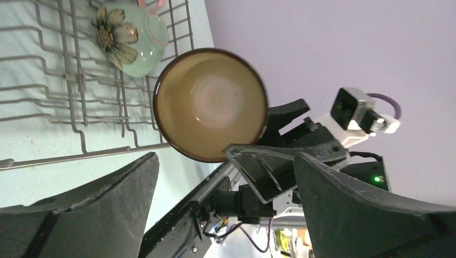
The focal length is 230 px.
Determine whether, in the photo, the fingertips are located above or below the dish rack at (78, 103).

In the photo, the fingertips are below the dish rack at (78, 103).

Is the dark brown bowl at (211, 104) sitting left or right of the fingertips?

My answer: left.

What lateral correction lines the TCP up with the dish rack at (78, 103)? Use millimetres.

Approximately 194 mm to the left.

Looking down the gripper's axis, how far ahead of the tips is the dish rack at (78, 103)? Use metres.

Approximately 0.135 m.

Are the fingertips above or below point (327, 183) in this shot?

In the shot, the fingertips are above point (327, 183).

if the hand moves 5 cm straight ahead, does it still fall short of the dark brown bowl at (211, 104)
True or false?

true

